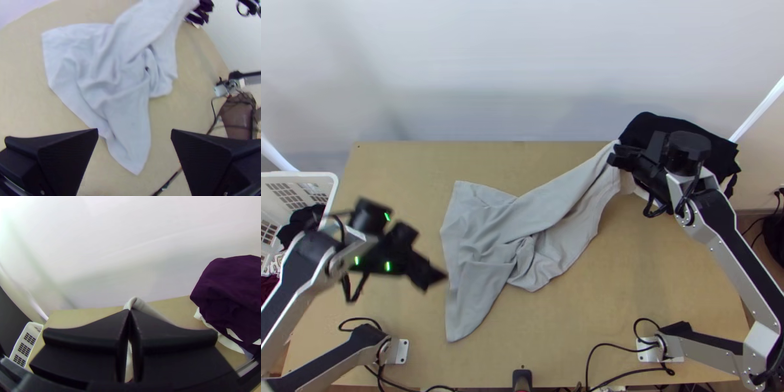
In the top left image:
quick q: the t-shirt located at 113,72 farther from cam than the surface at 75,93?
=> Yes
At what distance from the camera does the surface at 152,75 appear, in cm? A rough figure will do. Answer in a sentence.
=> The surface at 152,75 has a depth from the camera of 37 centimeters.
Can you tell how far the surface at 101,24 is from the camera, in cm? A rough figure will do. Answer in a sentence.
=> The surface at 101,24 has a depth from the camera of 35 centimeters.
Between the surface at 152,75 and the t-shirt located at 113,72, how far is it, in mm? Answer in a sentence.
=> Going straight from the t-shirt located at 113,72 to the surface at 152,75 covers 120 millimeters.
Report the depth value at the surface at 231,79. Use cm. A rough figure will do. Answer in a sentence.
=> In this image, the depth of the surface at 231,79 is roughly 41 centimeters.
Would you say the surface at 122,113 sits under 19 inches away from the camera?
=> Yes
